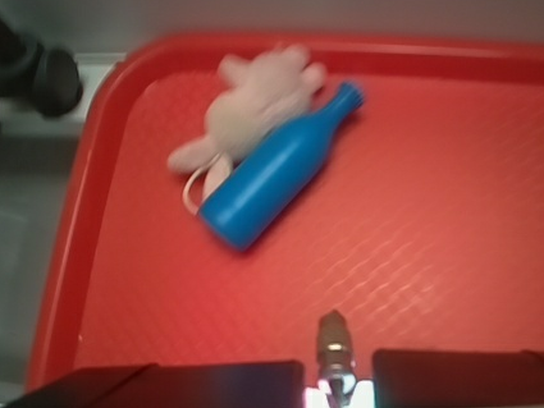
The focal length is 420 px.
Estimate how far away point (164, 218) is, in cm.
25.6
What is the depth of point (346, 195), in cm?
25.0
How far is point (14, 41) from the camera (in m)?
0.27
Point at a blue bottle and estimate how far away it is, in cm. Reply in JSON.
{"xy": [287, 160], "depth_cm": 23.2}
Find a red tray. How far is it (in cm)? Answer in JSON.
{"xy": [484, 212], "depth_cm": 24.1}
